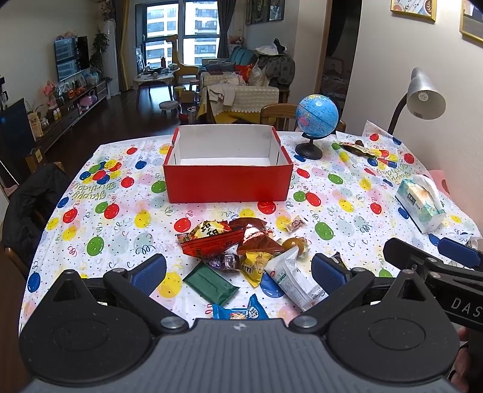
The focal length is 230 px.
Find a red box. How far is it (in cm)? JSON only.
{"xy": [208, 152], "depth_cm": 65.4}
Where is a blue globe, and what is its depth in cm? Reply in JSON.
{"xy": [317, 115], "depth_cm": 59.2}
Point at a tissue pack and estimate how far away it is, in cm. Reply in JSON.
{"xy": [415, 198], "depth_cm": 48.8}
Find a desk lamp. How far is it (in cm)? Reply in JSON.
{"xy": [418, 92], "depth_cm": 46.4}
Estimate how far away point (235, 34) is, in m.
3.749
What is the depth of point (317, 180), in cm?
61.3
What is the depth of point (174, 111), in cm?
296.2
